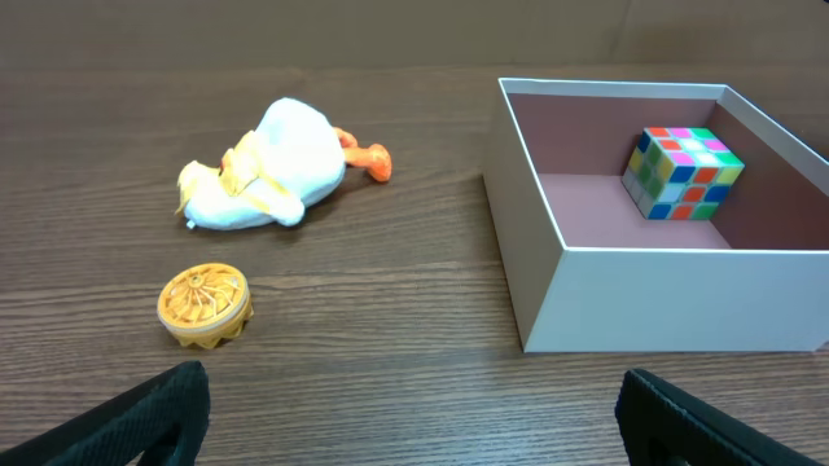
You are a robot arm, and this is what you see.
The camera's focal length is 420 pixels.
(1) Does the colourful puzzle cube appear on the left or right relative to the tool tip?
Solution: Right
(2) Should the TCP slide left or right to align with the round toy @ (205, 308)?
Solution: Left
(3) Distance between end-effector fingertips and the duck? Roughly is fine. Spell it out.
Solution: Two hundred forty-two millimetres
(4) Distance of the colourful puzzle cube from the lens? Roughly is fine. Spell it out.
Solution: Three hundred eighteen millimetres
